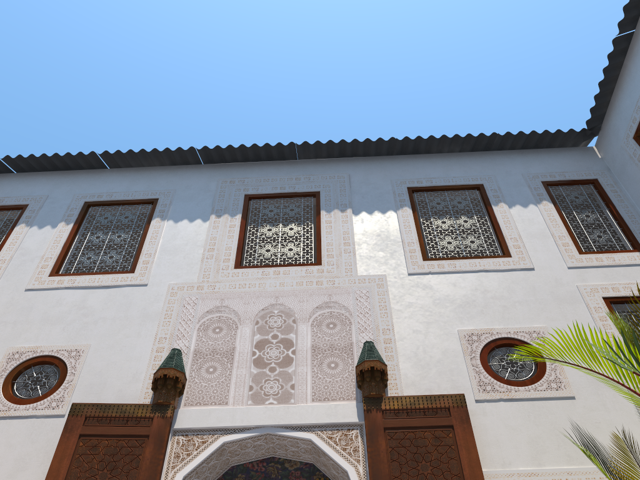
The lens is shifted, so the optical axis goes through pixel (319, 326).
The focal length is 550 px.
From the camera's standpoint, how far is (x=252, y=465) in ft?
10.6

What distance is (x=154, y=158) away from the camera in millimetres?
5035

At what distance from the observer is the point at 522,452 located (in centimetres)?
291

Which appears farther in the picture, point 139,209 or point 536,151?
point 536,151

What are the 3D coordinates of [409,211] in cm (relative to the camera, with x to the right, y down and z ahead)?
(72, -93, 442)

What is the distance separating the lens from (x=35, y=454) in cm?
303

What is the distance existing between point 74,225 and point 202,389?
2.16 m

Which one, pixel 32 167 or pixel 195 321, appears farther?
pixel 32 167

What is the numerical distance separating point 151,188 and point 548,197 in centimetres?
337

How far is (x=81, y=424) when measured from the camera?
3022 millimetres

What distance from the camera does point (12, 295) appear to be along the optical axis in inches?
155

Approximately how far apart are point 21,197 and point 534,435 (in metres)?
4.54

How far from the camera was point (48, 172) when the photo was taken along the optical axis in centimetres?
509

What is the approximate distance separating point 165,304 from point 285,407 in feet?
4.10

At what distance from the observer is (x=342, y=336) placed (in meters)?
3.52

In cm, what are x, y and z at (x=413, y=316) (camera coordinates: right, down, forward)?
(62, -7, 362)

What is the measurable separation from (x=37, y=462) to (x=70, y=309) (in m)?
1.21

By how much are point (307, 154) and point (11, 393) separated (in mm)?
3216

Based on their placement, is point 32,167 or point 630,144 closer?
point 630,144

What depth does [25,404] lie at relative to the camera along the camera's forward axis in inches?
129

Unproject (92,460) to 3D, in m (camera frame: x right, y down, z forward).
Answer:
(-1.20, 0.71, 2.88)

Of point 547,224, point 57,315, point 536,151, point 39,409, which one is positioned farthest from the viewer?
point 536,151

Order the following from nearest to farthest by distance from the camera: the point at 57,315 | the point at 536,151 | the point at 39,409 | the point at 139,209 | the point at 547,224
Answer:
the point at 39,409 < the point at 57,315 < the point at 547,224 < the point at 139,209 < the point at 536,151
